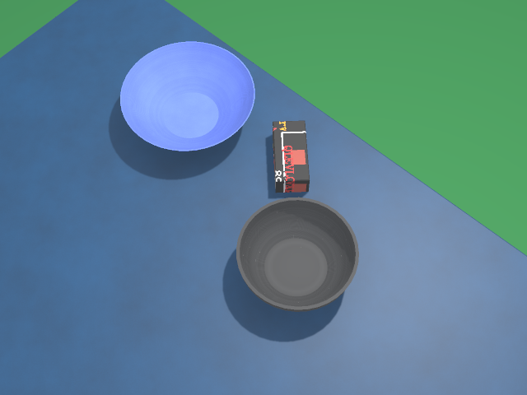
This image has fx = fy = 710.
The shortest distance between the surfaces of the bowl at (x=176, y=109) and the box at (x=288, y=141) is 26 mm.
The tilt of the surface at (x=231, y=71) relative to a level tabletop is 47°.
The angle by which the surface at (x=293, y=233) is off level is 36°.
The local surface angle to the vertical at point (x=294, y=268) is 90°.
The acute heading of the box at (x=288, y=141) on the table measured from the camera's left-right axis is 88°.
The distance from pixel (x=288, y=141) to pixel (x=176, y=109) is 131 mm.
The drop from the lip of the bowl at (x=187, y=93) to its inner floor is 37 mm.
